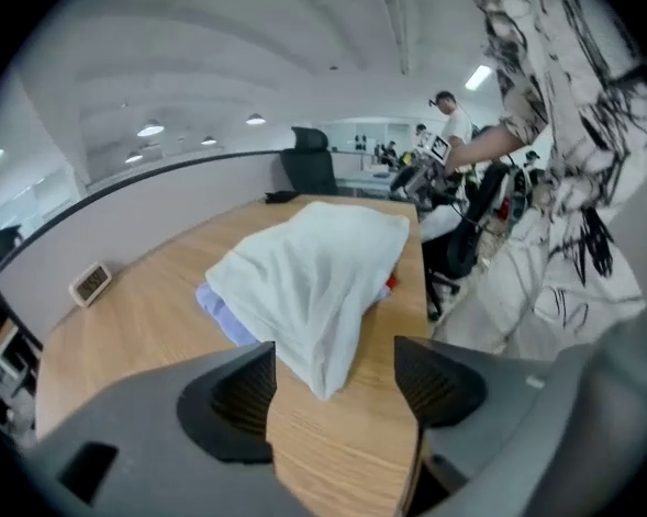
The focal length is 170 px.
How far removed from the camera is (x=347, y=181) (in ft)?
4.701

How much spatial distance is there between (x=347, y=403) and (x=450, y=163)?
563 millimetres

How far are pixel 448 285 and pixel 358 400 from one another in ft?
4.576

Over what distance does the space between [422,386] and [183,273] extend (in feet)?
1.511

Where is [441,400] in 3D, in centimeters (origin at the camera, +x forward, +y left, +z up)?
(4.4, -4.6, -5.7)

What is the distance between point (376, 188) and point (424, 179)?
1077 mm

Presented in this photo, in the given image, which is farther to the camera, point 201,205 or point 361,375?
point 201,205

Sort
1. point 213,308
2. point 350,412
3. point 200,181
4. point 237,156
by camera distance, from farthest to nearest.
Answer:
point 237,156 > point 200,181 > point 213,308 > point 350,412

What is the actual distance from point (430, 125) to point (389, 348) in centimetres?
588.8

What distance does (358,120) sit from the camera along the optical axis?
4428mm

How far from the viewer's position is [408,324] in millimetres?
199

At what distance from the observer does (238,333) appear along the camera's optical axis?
0.198m

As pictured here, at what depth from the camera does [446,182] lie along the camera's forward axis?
1.253 ft

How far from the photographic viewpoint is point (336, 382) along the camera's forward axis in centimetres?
14.6

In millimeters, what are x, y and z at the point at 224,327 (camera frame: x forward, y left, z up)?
(204, 139, -96)

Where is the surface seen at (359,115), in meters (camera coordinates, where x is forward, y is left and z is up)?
(4.273, -1.104, 4.585)

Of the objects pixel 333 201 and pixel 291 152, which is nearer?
pixel 333 201

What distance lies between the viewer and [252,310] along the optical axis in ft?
0.725

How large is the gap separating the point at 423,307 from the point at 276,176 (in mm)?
1073

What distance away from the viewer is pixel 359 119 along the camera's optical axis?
4383 mm

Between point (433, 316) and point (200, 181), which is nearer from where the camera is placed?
point (200, 181)

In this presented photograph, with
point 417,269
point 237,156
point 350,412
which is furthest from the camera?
point 237,156

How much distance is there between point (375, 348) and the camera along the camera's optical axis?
0.581 ft
